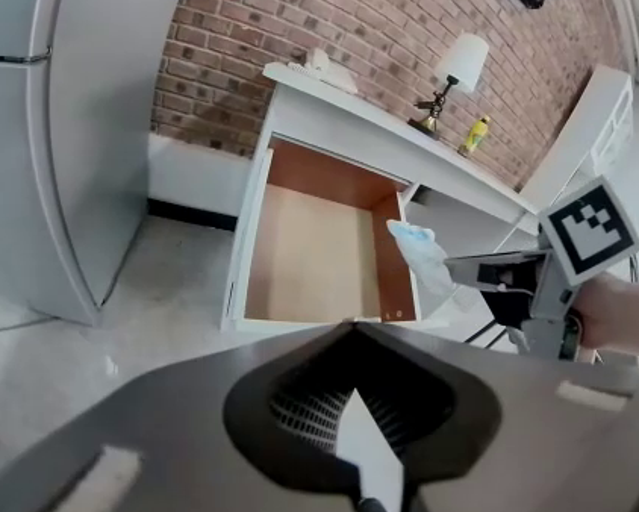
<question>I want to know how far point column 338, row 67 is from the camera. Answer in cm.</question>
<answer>61.2 centimetres.</answer>
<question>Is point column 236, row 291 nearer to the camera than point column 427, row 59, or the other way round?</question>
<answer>Point column 236, row 291.</answer>
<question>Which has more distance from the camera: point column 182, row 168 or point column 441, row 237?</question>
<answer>Point column 441, row 237.</answer>
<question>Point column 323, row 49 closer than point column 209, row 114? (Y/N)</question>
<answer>Y.</answer>
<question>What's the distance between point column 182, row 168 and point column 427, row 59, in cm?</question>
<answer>109.1 centimetres.</answer>
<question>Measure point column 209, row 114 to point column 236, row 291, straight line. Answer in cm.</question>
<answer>76.3 centimetres.</answer>
